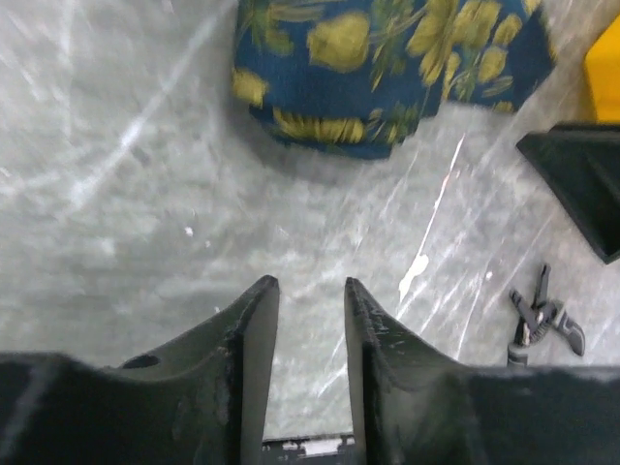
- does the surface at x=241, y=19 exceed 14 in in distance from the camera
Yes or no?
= no
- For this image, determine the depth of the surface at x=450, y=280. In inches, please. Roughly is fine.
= 12
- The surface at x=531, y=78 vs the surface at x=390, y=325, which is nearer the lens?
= surface at x=390, y=325
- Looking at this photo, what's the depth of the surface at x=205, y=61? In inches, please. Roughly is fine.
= 7
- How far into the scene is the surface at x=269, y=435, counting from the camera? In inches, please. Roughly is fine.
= 10
